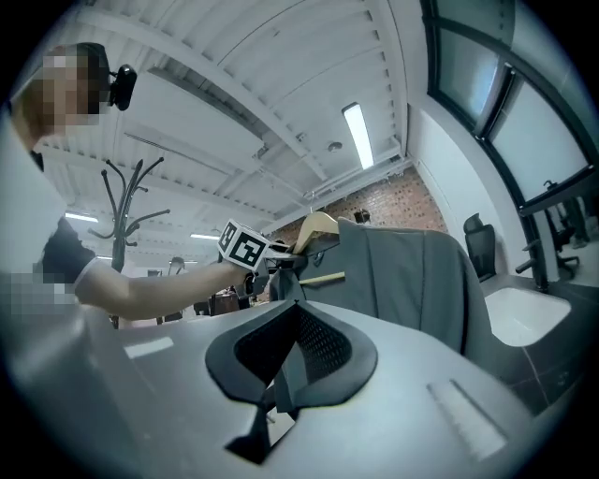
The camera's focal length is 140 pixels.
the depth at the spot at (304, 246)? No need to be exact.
1 ft
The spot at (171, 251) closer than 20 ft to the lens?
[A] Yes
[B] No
A
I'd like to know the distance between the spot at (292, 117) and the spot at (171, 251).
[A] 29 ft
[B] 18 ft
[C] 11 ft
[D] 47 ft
B
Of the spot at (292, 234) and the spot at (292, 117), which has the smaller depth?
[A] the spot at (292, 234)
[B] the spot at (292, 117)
B
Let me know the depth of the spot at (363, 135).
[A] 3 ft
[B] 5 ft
B
